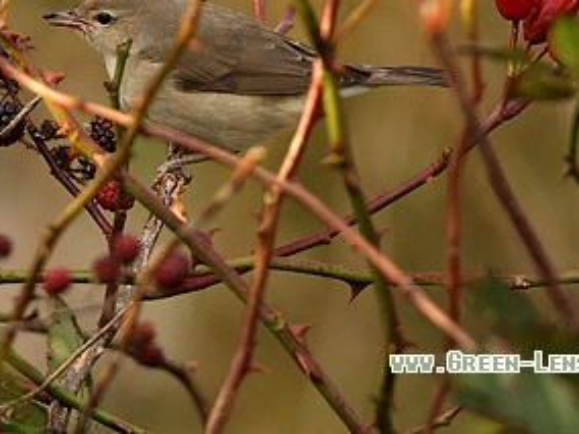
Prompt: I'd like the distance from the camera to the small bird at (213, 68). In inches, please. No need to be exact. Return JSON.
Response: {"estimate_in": 30}

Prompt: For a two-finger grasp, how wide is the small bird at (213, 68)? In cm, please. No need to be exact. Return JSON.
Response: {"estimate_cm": 4}

